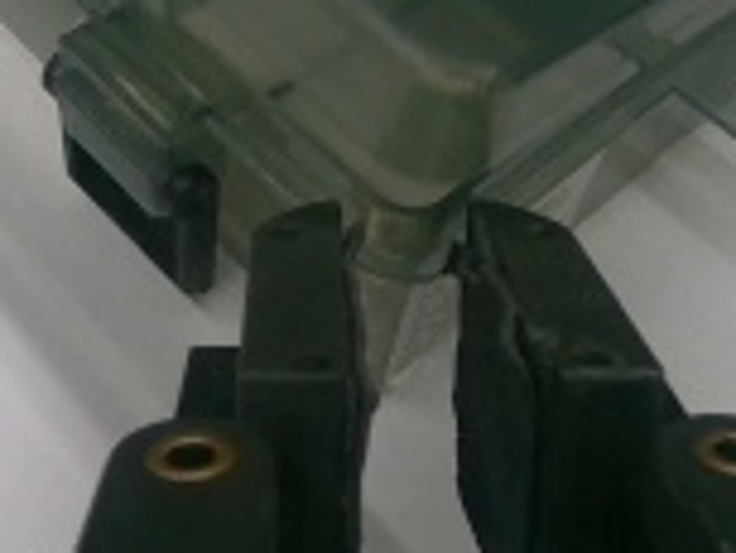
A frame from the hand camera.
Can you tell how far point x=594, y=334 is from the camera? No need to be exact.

Approx. 8 cm

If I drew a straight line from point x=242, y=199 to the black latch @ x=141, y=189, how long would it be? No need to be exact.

Approx. 1 cm

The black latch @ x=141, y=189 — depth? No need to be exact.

Approx. 11 cm

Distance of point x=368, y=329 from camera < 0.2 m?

Yep

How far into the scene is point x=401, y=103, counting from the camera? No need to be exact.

Approx. 8 cm

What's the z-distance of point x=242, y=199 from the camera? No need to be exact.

Approx. 11 cm

